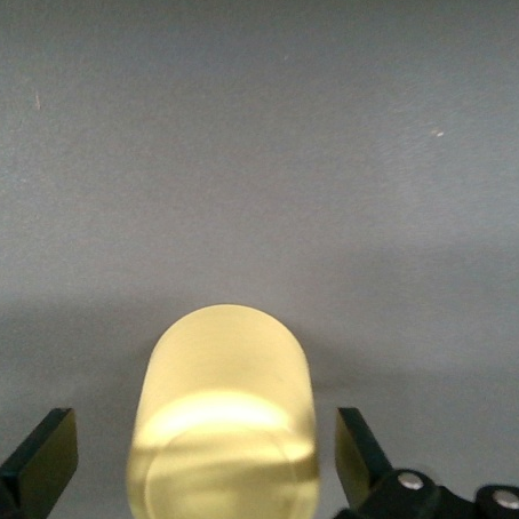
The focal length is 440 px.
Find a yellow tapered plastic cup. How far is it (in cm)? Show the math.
Position in the image: (221, 469)
Opposite edges: (136, 422), (313, 422)
Apparent size = 313 - 136 = 177 px
Actual size ≈ 5.4 cm
Depth = focal length · actual size / apparent size = 440 · 5.4 / 177 = 13.4 cm
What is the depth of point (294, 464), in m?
0.123
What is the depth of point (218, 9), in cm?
18.8
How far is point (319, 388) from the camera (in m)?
0.207
